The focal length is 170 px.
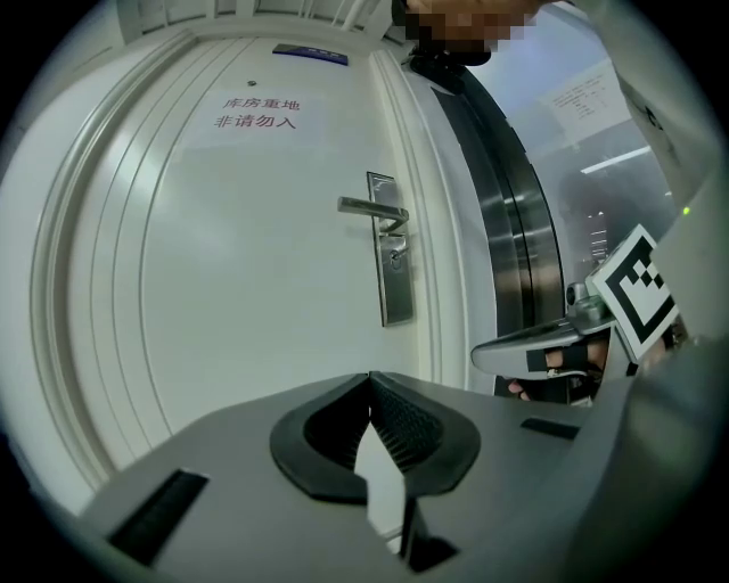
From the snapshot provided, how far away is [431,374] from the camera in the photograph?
33.0 centimetres

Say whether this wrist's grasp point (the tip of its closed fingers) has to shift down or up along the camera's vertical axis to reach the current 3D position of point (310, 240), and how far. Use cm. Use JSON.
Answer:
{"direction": "up", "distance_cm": 13.8}

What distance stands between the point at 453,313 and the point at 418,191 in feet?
0.919

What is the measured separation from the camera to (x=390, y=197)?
1.134 ft

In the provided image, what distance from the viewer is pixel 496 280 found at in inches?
17.48

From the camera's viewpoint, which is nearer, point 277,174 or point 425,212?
point 277,174

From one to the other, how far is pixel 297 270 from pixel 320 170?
20.9cm

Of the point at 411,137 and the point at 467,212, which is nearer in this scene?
the point at 411,137

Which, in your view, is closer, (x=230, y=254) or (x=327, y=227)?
(x=230, y=254)

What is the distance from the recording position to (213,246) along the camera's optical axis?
214mm

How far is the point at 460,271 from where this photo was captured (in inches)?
13.79

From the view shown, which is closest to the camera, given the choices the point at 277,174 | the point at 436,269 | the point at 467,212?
the point at 277,174

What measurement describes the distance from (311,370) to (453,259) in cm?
35.7

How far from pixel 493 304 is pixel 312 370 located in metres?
0.506

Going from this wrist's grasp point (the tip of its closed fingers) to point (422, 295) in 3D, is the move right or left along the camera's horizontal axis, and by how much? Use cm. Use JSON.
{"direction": "right", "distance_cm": 10.7}

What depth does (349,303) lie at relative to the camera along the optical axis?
11.70 inches

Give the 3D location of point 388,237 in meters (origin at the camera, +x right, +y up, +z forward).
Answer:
(0.047, 0.104, 0.328)

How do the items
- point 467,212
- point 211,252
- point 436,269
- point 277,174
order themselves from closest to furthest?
1. point 211,252
2. point 277,174
3. point 436,269
4. point 467,212

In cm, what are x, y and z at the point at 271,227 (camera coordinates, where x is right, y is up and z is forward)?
(-15.4, 10.5, 25.4)

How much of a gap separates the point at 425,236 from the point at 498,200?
1.096 feet

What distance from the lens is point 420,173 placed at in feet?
1.153

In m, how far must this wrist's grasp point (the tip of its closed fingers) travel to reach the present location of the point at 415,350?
0.264

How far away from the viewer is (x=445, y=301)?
34.0 centimetres

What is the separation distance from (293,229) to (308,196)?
7.2 centimetres

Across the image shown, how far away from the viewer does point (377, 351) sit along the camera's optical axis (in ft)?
1.018

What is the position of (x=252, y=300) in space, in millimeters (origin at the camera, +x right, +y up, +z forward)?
(-173, -15, 236)

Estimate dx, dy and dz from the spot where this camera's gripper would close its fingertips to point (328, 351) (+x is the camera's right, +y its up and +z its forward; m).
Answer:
(-0.069, -0.049, 0.165)
